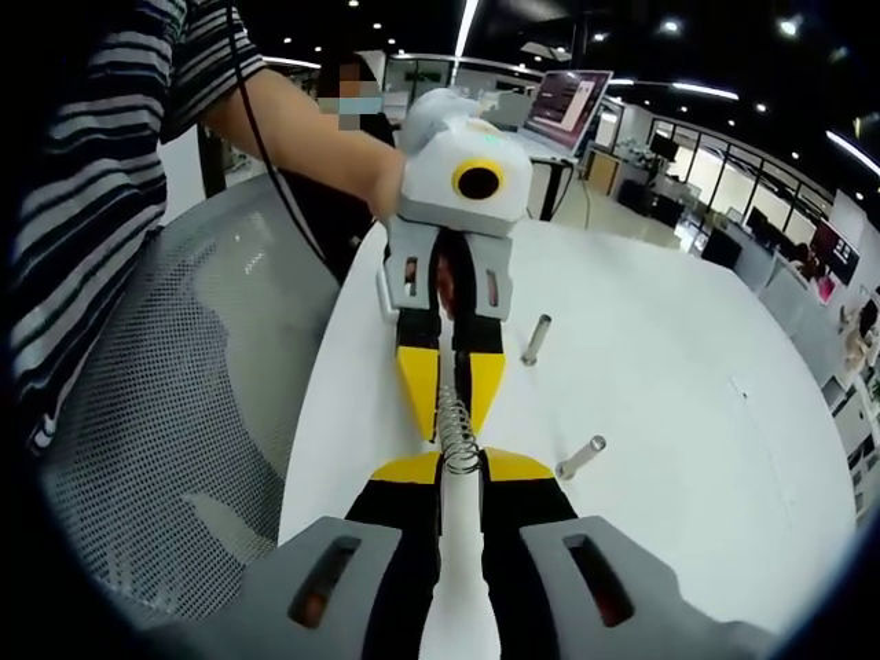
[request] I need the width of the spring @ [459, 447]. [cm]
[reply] Around 1.7 cm
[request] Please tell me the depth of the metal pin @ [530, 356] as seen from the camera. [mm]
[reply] Around 285 mm
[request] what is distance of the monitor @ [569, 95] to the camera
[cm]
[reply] Around 50.8 cm
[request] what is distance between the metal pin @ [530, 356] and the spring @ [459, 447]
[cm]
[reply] Around 17.9 cm
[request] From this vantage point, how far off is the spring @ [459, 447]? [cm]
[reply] Around 12.5 cm
